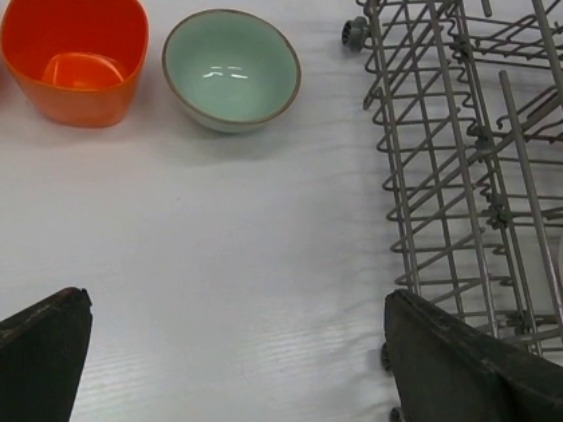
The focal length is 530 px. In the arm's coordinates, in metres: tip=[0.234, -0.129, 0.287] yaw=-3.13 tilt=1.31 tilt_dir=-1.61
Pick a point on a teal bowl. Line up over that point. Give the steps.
Teal bowl: pixel (231, 66)
Spot straight below the gripper: (180, 406)
Gap right in the picture ~ 0.027 m
Gap up in the picture ~ 0.297 m
Picture right, in the arm's axes = (cos(yaw), sin(yaw)) = (cos(-3.13), sin(-3.13)) = (-1.000, -0.012)
Picture up, in the arm's axes = (-sin(yaw), cos(yaw)) = (0.012, -1.000)
Move = gap right * picture right + gap up * picture up = 0.027 * (-1.000, -0.012) + 0.297 * (0.012, -1.000) = (-0.023, -0.297) m
New position = tip + move = (0.234, -0.129) + (-0.023, -0.297) = (0.211, -0.426) m
Length of the move = sqrt((-0.023)**2 + (-0.297)**2) = 0.298 m
Lined up to begin with (within 0.02 m)? 0.298 >= 0.02, so no
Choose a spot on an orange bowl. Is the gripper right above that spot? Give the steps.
Orange bowl: pixel (73, 32)
Spot straight below the gripper: (180, 406)
Gap right in the picture ~ -0.114 m
Gap up in the picture ~ 0.309 m
Picture right, in the arm's axes = (cos(yaw), sin(yaw)) = (cos(-3.13), sin(-3.13)) = (-1.000, -0.012)
Picture up, in the arm's axes = (-sin(yaw), cos(yaw)) = (0.012, -1.000)
Move = gap right * picture right + gap up * picture up = -0.114 * (-1.000, -0.012) + 0.309 * (0.012, -1.000) = (0.118, -0.308) m
New position = tip + move = (0.234, -0.129) + (0.118, -0.308) = (0.352, -0.437) m
Length of the move = sqrt(0.118**2 + (-0.308)**2) = 0.330 m
Lined up (within 0.02 m)? 0.330 >= 0.02, so no
